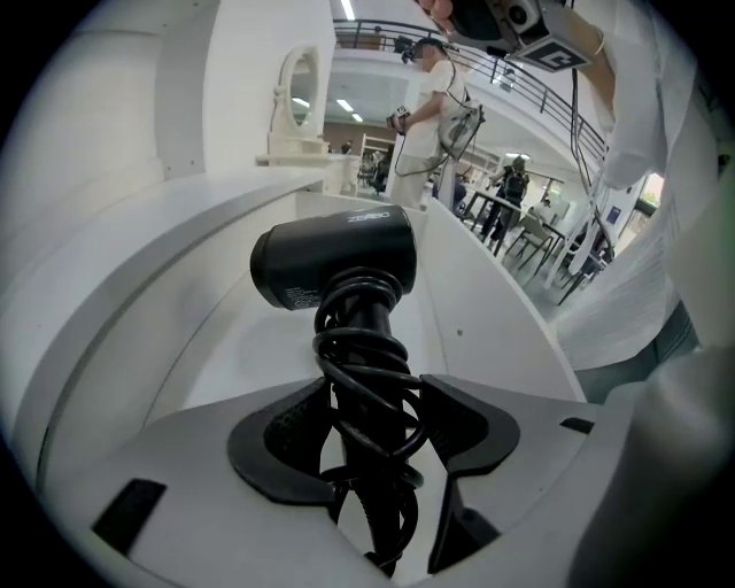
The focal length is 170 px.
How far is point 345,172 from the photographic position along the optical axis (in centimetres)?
106.5

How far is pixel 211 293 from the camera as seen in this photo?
165mm

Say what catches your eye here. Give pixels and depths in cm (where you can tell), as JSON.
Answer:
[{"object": "hair dryer", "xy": [335, 262], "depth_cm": 11.3}, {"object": "drawer", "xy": [149, 310]}]

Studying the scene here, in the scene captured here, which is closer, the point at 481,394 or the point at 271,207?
the point at 481,394

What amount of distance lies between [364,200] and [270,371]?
33.9 cm

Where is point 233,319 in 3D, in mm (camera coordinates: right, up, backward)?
(-158, -31, -169)

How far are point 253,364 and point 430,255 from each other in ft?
0.990

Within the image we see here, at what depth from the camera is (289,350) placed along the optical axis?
0.158 metres

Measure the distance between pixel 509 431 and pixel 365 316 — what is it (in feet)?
0.289

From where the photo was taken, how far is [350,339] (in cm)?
9.4

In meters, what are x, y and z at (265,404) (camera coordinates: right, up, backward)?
(-0.045, -0.049, -0.061)

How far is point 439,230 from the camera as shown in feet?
0.887

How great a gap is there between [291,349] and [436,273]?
0.221m

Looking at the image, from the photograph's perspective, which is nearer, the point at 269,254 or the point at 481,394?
the point at 481,394

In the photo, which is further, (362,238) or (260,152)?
(260,152)

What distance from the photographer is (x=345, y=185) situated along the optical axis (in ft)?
3.809

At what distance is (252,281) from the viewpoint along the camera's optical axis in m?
0.219

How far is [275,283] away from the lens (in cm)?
12.0
